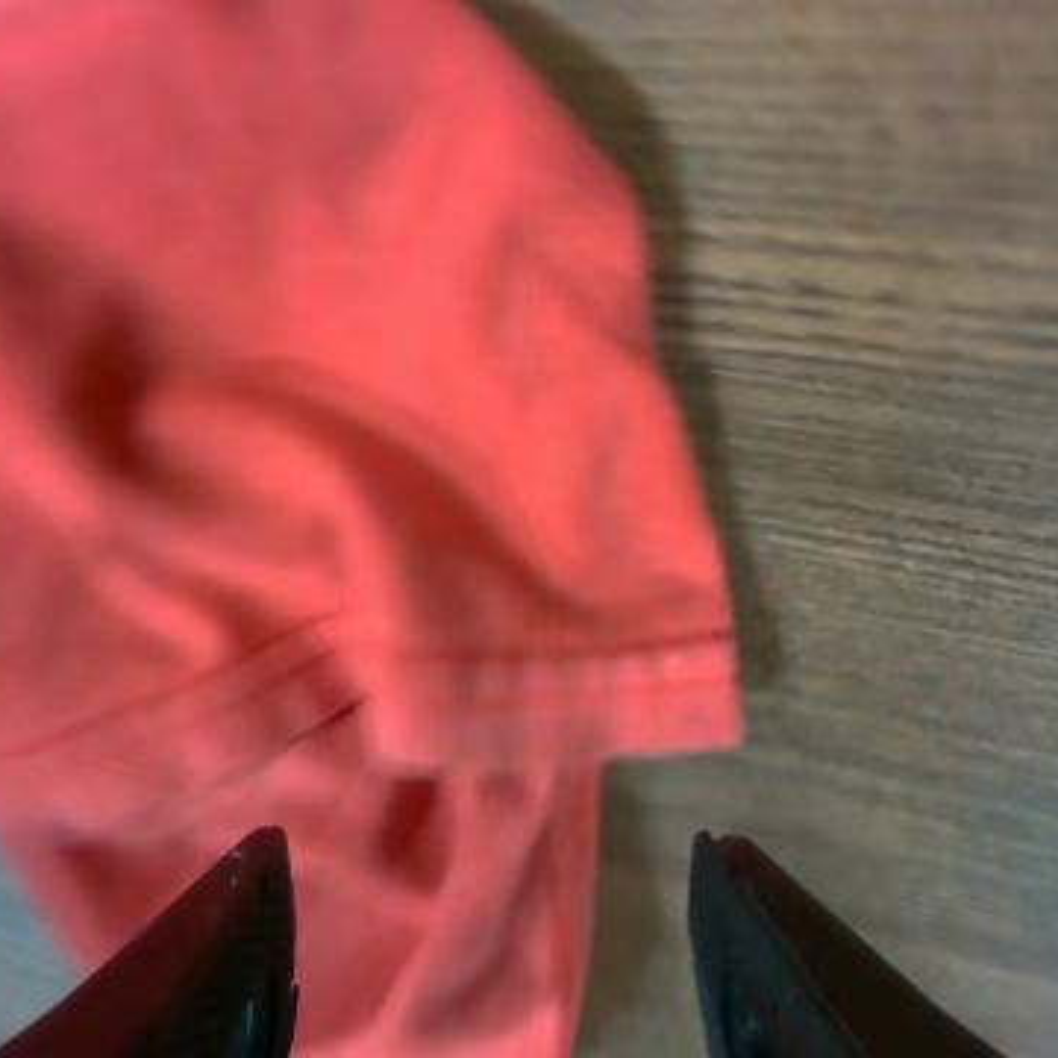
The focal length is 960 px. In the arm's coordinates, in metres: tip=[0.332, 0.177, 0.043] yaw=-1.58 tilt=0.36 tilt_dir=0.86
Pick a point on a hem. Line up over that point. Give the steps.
Hem: at (553, 692)
Where the gripper would land: (588, 735)
Gap right in the picture ≈ -0.005 m
Gap up in the picture ≈ 0.006 m
Picture right, in the arm's axes = (cos(yaw), sin(yaw)) = (cos(-1.58), sin(-1.58)) = (-0.009, -1.000)
Picture up, in the arm's axes = (-sin(yaw), cos(yaw)) = (1.000, -0.009)
Move = gap right × picture right + gap up × picture up = -0.005 × (-0.009, -1.000) + 0.006 × (1.000, -0.009) = (0.006, 0.005) m
New position = tip + move = (0.332, 0.177) + (0.006, 0.005) = (0.338, 0.182) m
Length of the move = √(0.006² + 0.005²) = 0.008 m
Lined up to begin with (within 0.02 m)? 0.008 < 0.02, so yes
